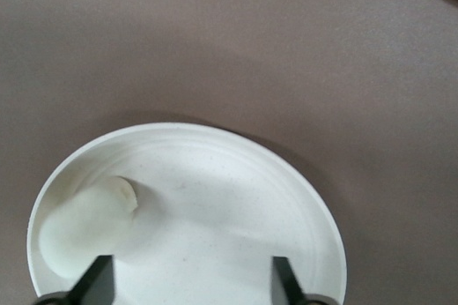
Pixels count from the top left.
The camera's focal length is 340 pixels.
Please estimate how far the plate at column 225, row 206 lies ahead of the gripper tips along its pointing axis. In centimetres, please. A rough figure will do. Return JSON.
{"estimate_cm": 5}
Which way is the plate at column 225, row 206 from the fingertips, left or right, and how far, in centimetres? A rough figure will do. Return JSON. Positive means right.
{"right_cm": 2}
